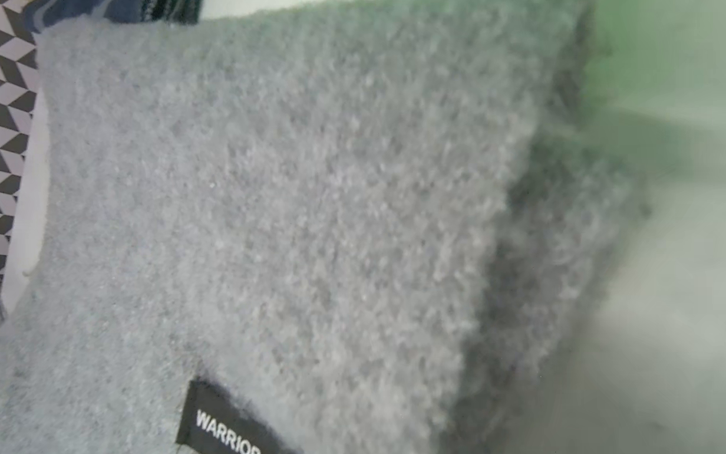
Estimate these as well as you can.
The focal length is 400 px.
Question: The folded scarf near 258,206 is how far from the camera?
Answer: 3.6 inches.

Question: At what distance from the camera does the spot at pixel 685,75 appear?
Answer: 3.1 inches.

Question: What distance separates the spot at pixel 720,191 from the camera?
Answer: 2.9 inches.

